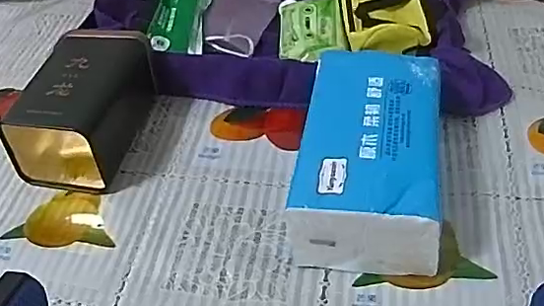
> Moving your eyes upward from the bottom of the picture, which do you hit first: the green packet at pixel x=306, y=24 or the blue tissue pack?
The blue tissue pack
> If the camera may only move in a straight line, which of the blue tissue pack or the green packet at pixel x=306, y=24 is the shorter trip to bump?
The blue tissue pack
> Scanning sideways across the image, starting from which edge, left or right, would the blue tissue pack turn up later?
Left
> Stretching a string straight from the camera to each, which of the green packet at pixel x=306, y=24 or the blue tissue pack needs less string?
The blue tissue pack
